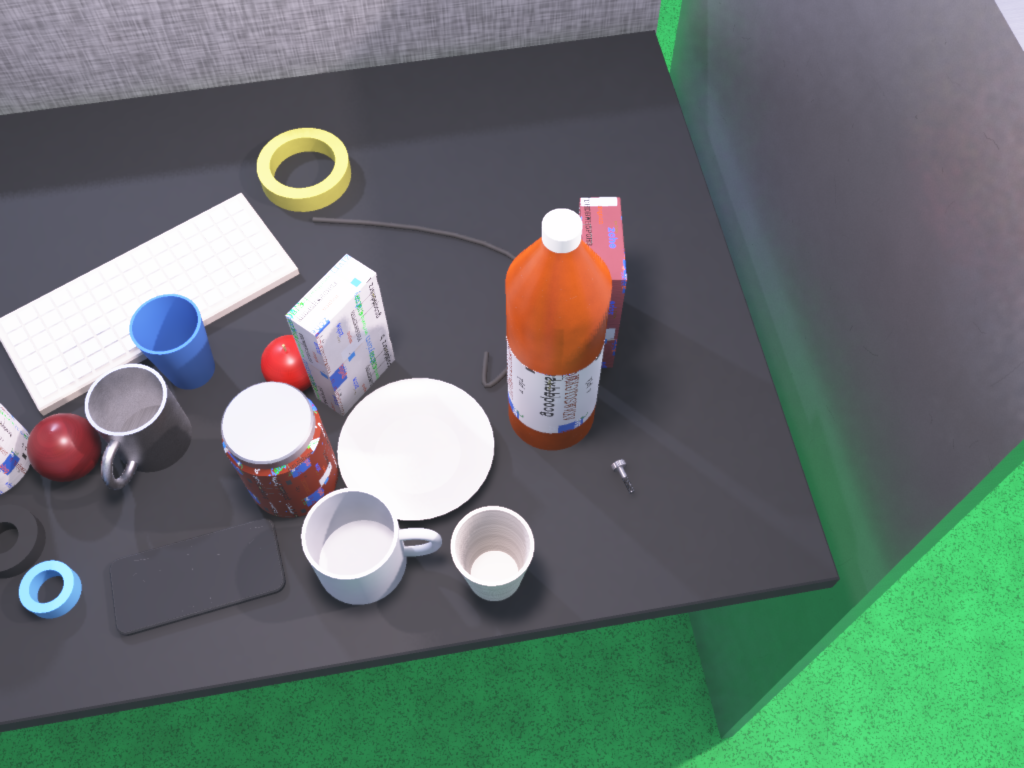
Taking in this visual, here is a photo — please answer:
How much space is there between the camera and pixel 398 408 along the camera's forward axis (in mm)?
1034

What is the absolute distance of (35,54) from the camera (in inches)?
47.24

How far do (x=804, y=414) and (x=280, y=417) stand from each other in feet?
1.790

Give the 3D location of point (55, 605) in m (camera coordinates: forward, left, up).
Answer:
(0.928, 0.417, -0.202)

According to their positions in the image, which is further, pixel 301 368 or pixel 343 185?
pixel 343 185

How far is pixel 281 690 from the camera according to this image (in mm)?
1747

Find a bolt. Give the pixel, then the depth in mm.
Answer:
(620,469), 998 mm

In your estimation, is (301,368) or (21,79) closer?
(301,368)

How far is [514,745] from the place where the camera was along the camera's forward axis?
1.701 meters

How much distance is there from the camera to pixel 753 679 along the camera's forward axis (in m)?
1.441

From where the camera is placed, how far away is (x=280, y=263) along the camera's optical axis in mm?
1111

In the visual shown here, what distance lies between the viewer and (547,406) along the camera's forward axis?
0.936 meters

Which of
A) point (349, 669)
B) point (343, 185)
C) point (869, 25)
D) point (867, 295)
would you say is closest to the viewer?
point (869, 25)

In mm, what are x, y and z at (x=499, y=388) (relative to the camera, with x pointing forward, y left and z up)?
(1054, 13, -5)

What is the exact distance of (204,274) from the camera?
110.5cm

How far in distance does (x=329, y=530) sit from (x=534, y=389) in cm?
24.1

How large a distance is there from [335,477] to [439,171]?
1.334 ft

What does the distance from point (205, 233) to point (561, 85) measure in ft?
1.535

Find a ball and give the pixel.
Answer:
(64, 447)
